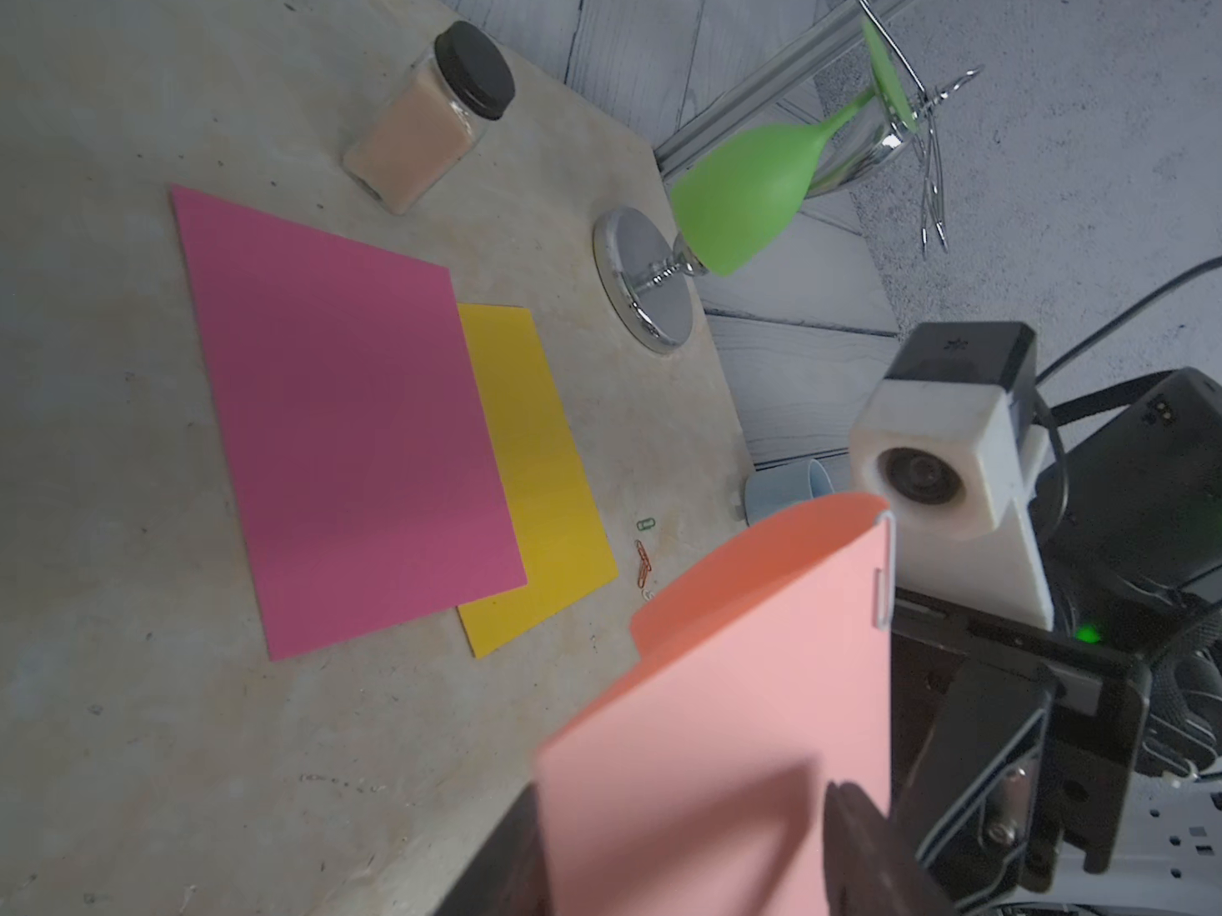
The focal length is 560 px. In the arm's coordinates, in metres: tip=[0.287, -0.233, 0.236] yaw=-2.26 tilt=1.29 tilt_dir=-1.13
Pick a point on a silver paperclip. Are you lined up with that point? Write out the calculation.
Silver paperclip: pixel (885, 574)
Where the gripper would land if lowered vertically: (175, 836)
Error right in the picture ≈ 0.006 m
Error up in the picture ≈ 0.031 m
Picture right, in the arm's axes = (cos(yaw), sin(yaw)) = (cos(-2.26), sin(-2.26)) = (-0.636, -0.772)
Picture up, in the arm's axes = (-sin(yaw), cos(yaw)) = (0.772, -0.636)
Move = error right · picture right + error up · picture up = 0.006 · (-0.636, -0.772) + 0.031 · (0.772, -0.636) = (0.020, -0.024) m
Goal = tip + move = (0.287, -0.233) + (0.020, -0.024) = (0.307, -0.257) m
Distance to move = √(0.020² + (-0.024)²) = 0.031 m
Lined up (within 0.02 m)? 0.031 ≥ 0.02, so no
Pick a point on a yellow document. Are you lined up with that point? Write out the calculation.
Yellow document: pixel (543, 487)
Where the gripper would land if lowered vertically: (175, 836)
Error right in the picture ≈ 0.135 m
Error up in the picture ≈ 0.204 m
Picture right, in the arm's axes = (cos(yaw), sin(yaw)) = (cos(-2.26), sin(-2.26)) = (-0.636, -0.772)
Picture up, in the arm's axes = (-sin(yaw), cos(yaw)) = (0.772, -0.636)
Move = error right · picture right + error up · picture up = 0.135 · (-0.636, -0.772) + 0.204 · (0.772, -0.636) = (0.072, -0.234) m
Goal = tip + move = (0.287, -0.233) + (0.072, -0.234) = (0.359, -0.467) m
Distance to move = √(0.072² + (-0.234)²) = 0.245 m
Lined up (within 0.02 m)? 0.245 ≥ 0.02, so no
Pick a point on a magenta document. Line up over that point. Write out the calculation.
Magenta document: pixel (351, 417)
Where the gripper would land if lowered vertically: (175, 836)
Error right in the picture ≈ 0.003 m
Error up in the picture ≈ 0.177 m
Picture right, in the arm's axes = (cos(yaw), sin(yaw)) = (cos(-2.26), sin(-2.26)) = (-0.636, -0.772)
Picture up, in the arm's axes = (-sin(yaw), cos(yaw)) = (0.772, -0.636)
Move = error right · picture right + error up · picture up = 0.003 · (-0.636, -0.772) + 0.177 · (0.772, -0.636) = (0.135, -0.115) m
Goal = tip + move = (0.287, -0.233) + (0.135, -0.115) = (0.422, -0.348) m
Distance to move = √(0.135² + (-0.115)²) = 0.177 m
Lined up before moving (within 0.02 m)? 0.177 ≥ 0.02, so no
